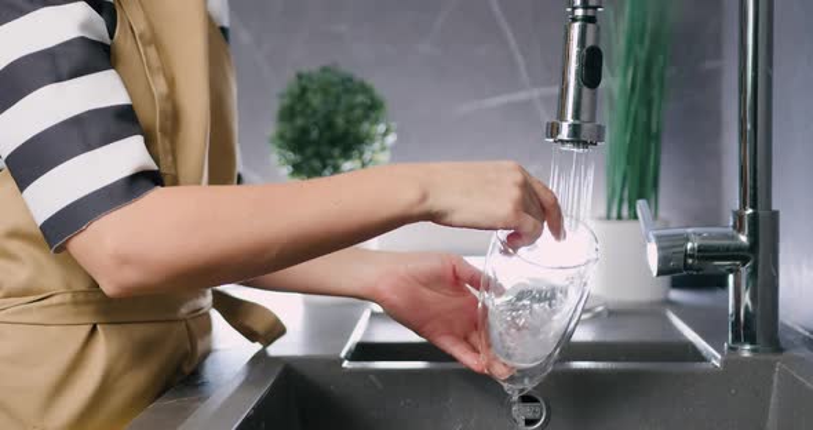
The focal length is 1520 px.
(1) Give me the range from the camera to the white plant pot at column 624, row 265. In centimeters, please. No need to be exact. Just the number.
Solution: 211
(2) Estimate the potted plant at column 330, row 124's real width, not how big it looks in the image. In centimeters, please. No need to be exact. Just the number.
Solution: 16
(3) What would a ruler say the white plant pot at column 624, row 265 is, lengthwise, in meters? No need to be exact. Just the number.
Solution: 0.13
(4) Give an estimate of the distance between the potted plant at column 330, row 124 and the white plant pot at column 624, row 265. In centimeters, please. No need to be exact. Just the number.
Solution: 47
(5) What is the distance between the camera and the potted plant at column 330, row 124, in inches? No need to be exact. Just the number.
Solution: 87
